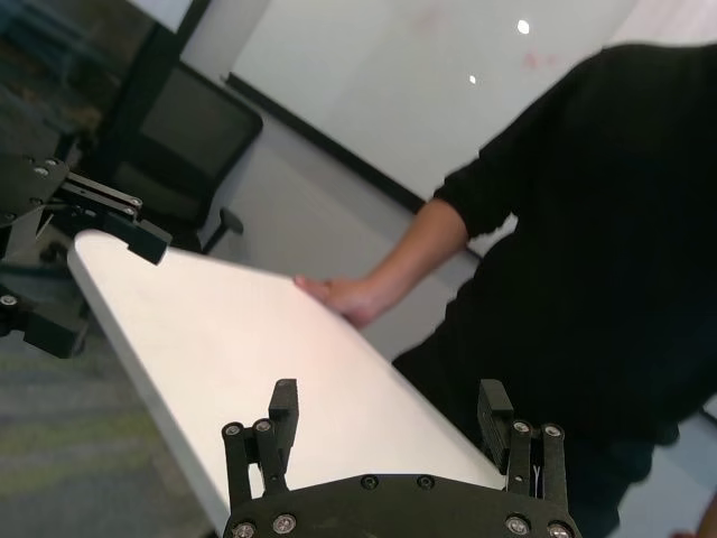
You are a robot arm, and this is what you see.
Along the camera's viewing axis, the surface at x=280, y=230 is 5.6 feet out.
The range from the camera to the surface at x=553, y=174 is 1.8 feet.
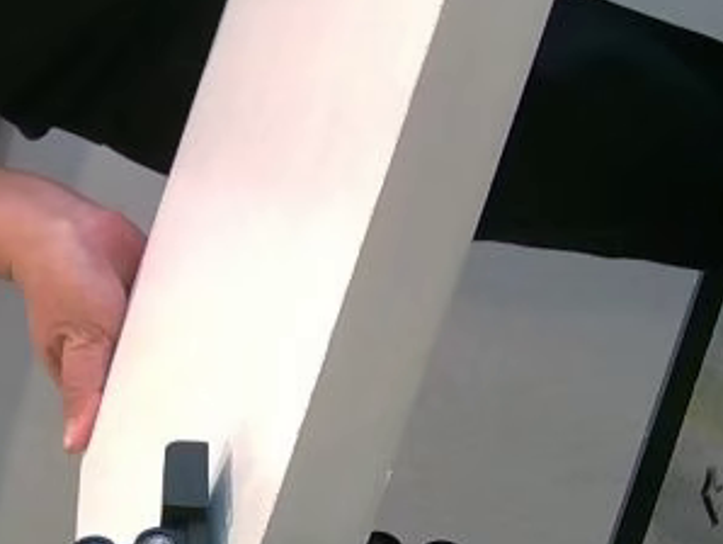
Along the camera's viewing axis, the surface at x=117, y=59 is 1.8 feet out.
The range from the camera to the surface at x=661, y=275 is 4.4 feet.
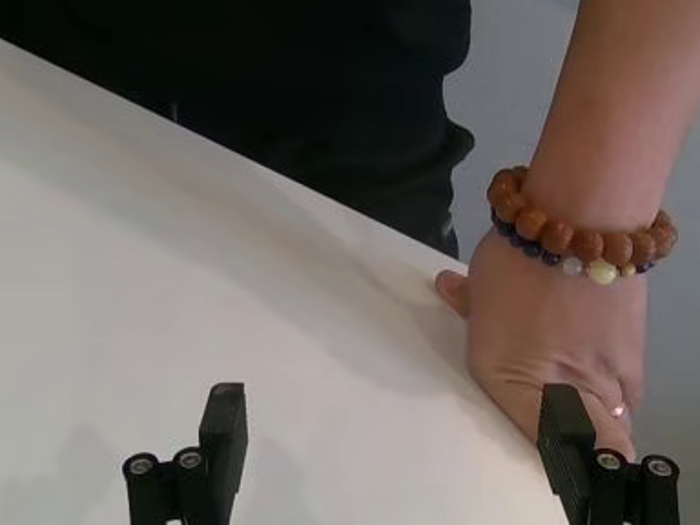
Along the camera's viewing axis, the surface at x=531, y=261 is 1.1 feet out.
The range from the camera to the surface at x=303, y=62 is 1.6 feet.
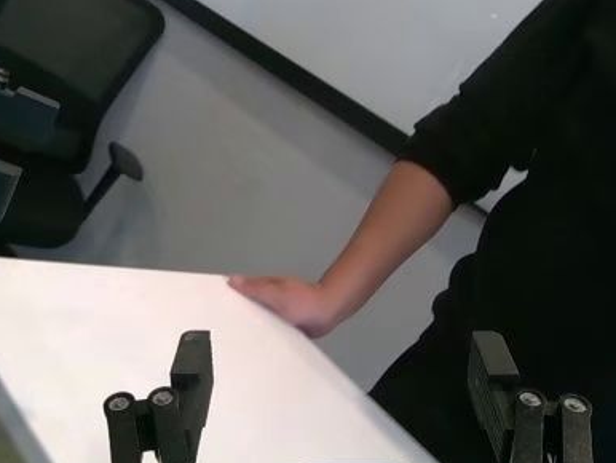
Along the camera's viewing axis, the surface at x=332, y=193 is 4.9 feet out.
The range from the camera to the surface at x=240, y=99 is 5.4 feet.
